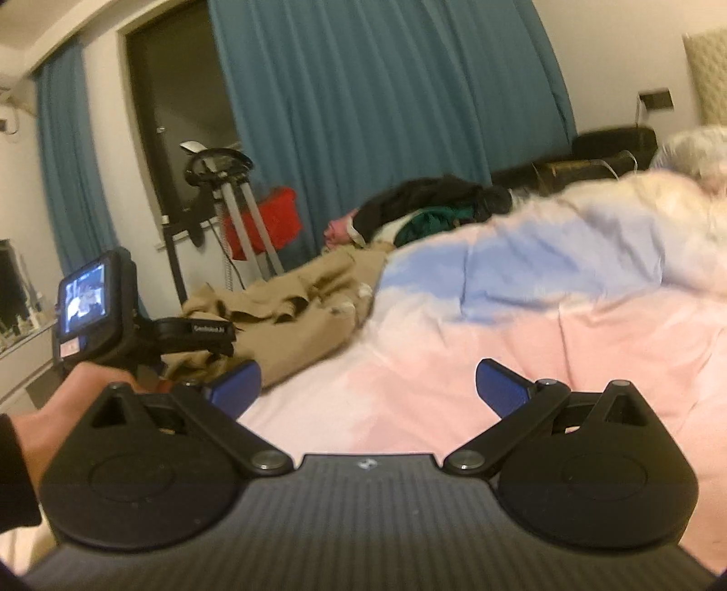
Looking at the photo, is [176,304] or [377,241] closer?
[377,241]

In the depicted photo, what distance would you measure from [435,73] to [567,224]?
1.366 metres

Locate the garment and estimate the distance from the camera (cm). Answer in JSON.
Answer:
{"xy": [296, 309], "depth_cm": 40.9}

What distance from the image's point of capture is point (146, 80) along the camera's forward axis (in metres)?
1.454

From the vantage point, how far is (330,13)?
129.0 cm

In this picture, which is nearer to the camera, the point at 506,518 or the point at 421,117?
the point at 506,518

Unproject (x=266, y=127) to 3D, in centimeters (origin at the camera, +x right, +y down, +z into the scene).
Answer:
(-47.8, -72.3, 140.2)

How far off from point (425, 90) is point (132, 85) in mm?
1756

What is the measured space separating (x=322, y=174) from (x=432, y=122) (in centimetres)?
58.3

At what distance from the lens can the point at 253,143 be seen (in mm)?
1397

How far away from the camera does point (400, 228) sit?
114.3 centimetres

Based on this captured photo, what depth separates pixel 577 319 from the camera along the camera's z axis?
0.841 ft

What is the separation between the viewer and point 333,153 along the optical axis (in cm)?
148.9

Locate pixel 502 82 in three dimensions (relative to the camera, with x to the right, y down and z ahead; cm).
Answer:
(69.7, -104.8, 144.4)

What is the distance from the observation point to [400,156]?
1511 millimetres

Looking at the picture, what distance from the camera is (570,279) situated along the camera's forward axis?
318 millimetres

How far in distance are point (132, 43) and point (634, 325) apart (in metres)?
2.637

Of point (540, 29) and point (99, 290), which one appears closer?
point (99, 290)
